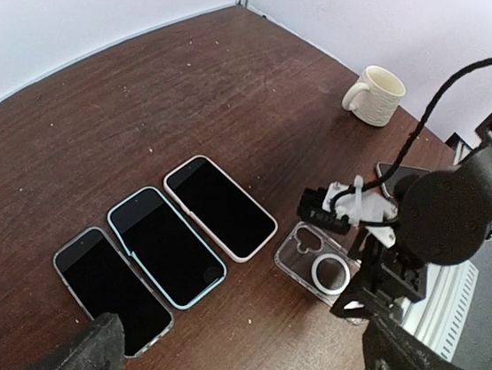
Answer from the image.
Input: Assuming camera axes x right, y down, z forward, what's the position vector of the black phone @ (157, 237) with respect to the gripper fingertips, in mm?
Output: -100, 14, 246
